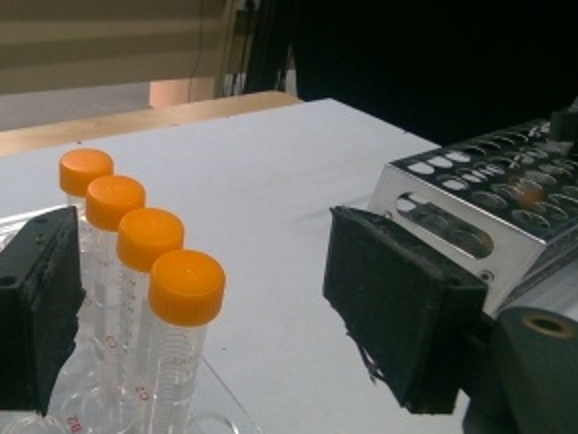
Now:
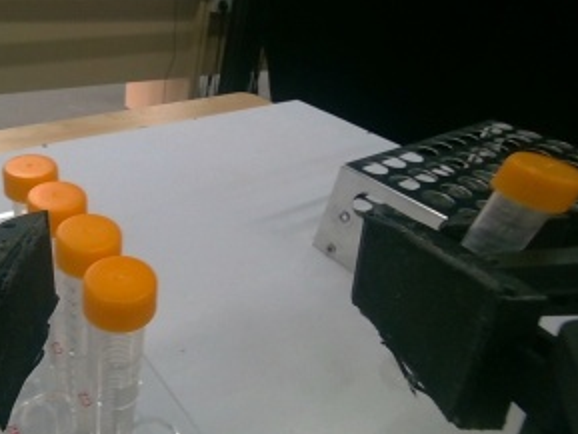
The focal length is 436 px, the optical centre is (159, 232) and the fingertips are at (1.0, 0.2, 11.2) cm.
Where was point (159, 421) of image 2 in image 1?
[216, 416]
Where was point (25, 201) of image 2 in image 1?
[84, 194]
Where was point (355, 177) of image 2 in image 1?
[399, 176]
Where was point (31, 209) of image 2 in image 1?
[88, 202]
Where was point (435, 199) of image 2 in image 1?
[484, 199]
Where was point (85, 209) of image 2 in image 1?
[143, 203]
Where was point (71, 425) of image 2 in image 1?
[128, 417]
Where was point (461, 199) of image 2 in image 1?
[513, 199]
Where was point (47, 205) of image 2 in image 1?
[105, 198]
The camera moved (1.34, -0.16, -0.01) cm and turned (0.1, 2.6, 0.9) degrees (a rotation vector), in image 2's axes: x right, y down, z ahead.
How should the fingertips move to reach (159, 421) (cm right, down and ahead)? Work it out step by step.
In image 1: (216, 416)
Lens distortion: small
Corrected for the turn = (216, 416) rotated by (-0.1, -2.6, -0.9) degrees = (199, 415)
Parallax in x = 199 − 159 = 40 px
Pixels from centre = 199 − 159 = 40 px
Depth = (focal length × move right − pixels from centre × move ahead) ÷ parallax = (436 × 1.34 − 40 × (-0.01)) ÷ 40 = (584.24 − (-0.4)) ÷ 40 = 584.64 ÷ 40 = 14.6 cm
Right of the camera = (x − centre x) × depth ÷ focal length = (159 − 159) × 14.6 ÷ 436 = 0.0 cm
Down from the camera = (y − centre y) × depth ÷ focal length = (421 − 232) × 14.6 ÷ 436 = 6.3 cm
From the fingertips = (right, down, depth) − fingertips = (0.0, 6.3, 14.6) − (1.0, 0.2, 11.2) = (-1.0, 6.1, 3.4) cm
Would closing now pinch that exact spot? no
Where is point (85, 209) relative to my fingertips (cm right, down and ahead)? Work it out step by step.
In image 1: (143, 203)
Lens distortion: small
Corrected for the turn = (143, 203) rotated by (-0.1, -2.6, -0.9) degrees = (123, 204)
Parallax in x = 123 − 85 = 38 px
Pixels from centre = 123 − 159 = -36 px
Depth = (focal length × move right − pixels from centre × move ahead) ÷ parallax = (436 × 1.34 − (-36) × (-0.01)) ÷ 38 = (584.24 − 0.36) ÷ 38 = 583.88 ÷ 38 = 15.4 cm
Right of the camera = (x − centre x) × depth ÷ focal length = (85 − 159) × 15.4 ÷ 436 = -2.6 cm
Down from the camera = (y − centre y) × depth ÷ focal length = (209 − 232) × 15.4 ÷ 436 = -0.8 cm
From the fingertips = (right, down, depth) − fingertips = (-2.6, -0.8, 15.4) − (1.0, 0.2, 11.2) = (-3.6, -1.0, 4.2) cm
Would closing now pinch that exact spot? no
